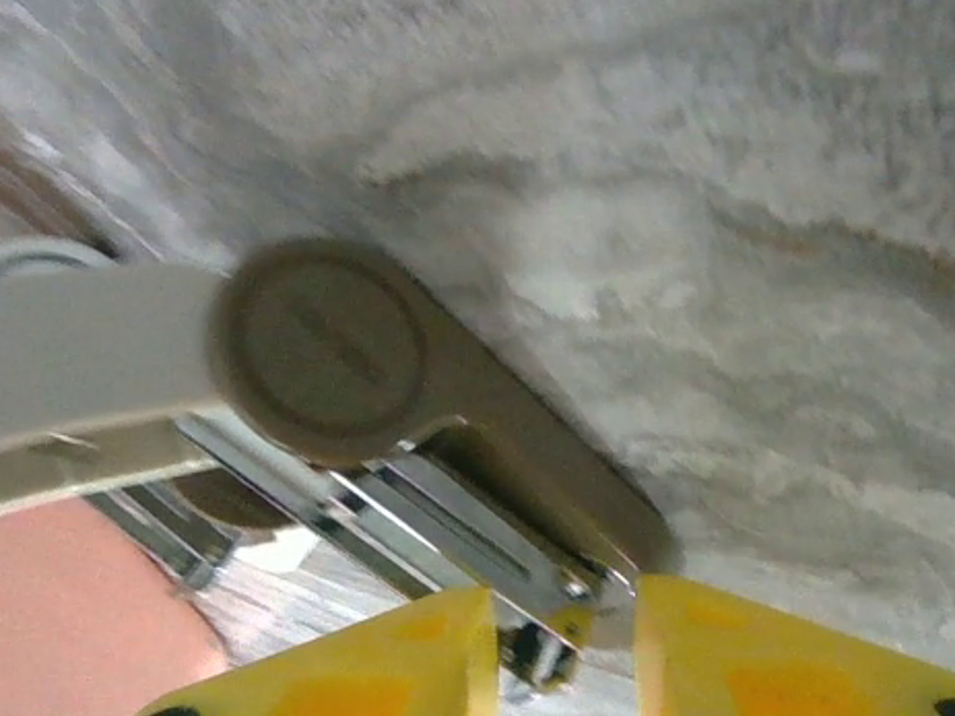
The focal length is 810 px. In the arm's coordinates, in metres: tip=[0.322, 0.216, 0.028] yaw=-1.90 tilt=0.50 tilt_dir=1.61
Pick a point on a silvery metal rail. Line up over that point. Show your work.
Silvery metal rail: at (442, 529)
Going straight down, the gripper lands at: (569, 613)
Offset right in the image ≈ -0.014 m
Offset up in the image ≈ 0.012 m
Image right, in the arm's axes = (cos(yaw), sin(yaw)) = (cos(-1.90), sin(-1.90)) = (-0.323, -0.946)
Image up, in the arm's axes = (-sin(yaw), cos(yaw)) = (0.946, -0.323)
Move = offset right * image right + offset up * image up = -0.014 * (-0.323, -0.946) + 0.012 * (0.946, -0.323) = (0.016, 0.009) m
New position = tip + move = (0.322, 0.216) + (0.016, 0.009) = (0.338, 0.225) m
Length of the move = sqrt(0.016^2 + 0.009^2) = 0.018 m
Already lined up (within 0.02 m)? 0.018 < 0.02, so yes
